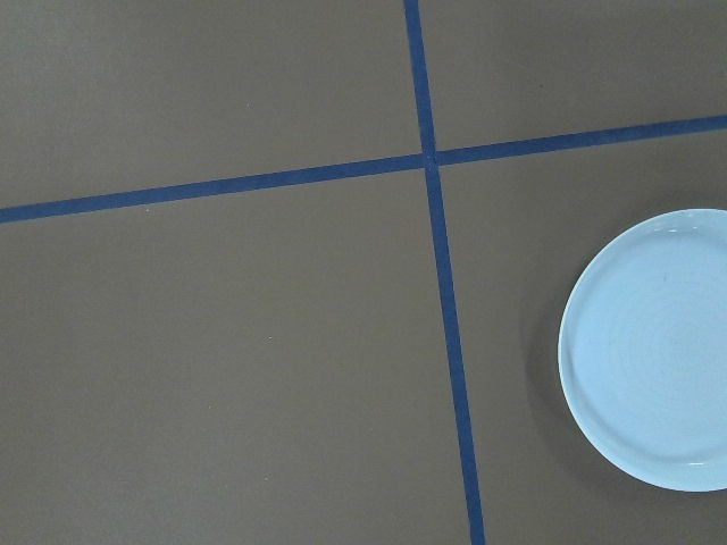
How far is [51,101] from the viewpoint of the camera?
368 millimetres

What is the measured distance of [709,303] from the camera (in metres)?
0.352

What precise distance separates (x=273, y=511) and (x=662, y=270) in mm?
324

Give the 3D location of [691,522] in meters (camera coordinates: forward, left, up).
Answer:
(0.363, -0.243, -0.165)

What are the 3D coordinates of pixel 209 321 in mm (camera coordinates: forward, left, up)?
(370, 104, -18)

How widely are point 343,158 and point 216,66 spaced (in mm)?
112

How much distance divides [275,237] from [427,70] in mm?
157

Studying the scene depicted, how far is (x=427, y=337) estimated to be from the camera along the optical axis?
36.5 centimetres

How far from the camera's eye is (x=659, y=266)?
0.352m

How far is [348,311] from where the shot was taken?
367 mm

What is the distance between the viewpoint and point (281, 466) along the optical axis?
373 mm

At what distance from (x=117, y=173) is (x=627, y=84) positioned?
365mm

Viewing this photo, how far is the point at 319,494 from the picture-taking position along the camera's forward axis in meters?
0.373

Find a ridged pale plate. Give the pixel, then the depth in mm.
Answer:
[654,353], 355 mm

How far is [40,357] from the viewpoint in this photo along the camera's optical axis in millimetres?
376
